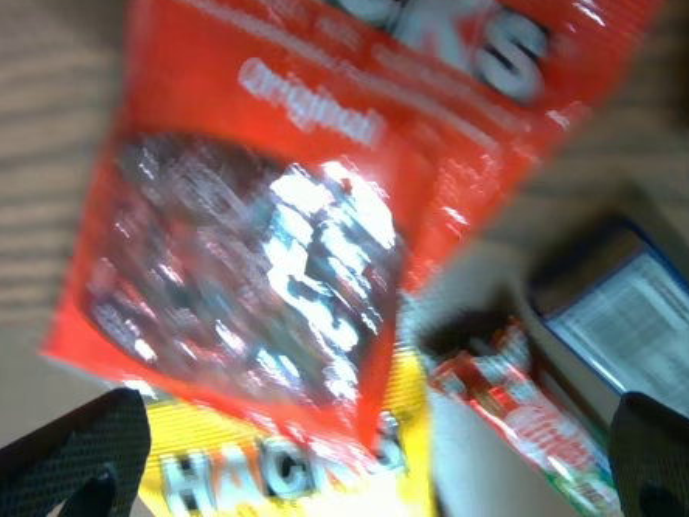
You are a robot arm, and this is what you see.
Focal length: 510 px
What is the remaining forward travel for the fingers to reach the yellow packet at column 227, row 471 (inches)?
Approximately 2 in.
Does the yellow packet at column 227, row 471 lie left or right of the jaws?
That's left.
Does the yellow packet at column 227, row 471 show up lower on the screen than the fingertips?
Yes.
